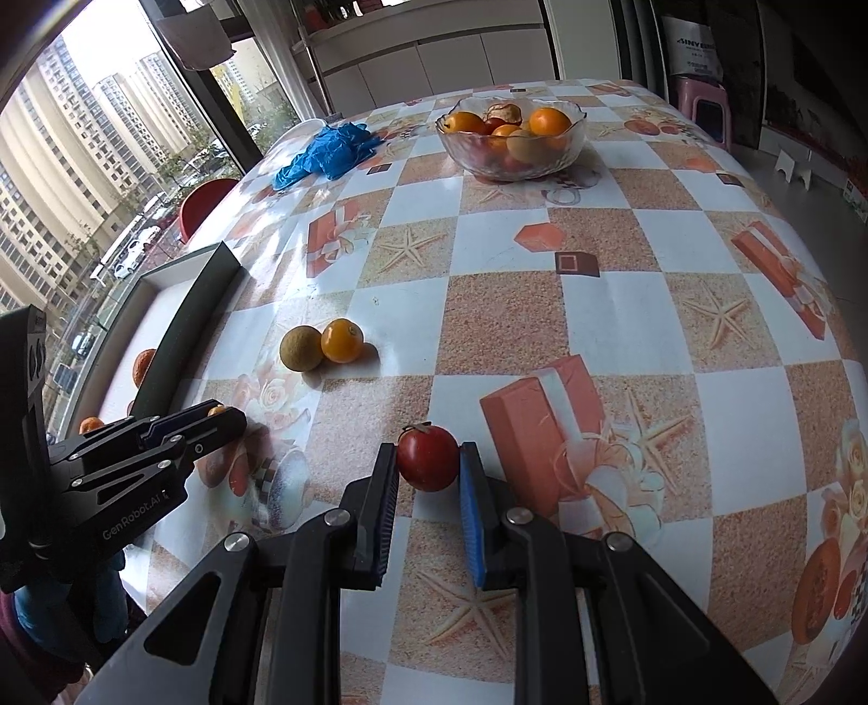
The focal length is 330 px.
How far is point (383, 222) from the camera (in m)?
0.242
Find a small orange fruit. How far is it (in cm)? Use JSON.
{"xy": [342, 344], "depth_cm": 16.4}
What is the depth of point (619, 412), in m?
0.123
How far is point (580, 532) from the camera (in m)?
0.105
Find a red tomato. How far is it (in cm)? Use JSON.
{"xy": [426, 449], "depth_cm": 11.1}
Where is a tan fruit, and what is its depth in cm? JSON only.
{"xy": [299, 346], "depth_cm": 16.7}
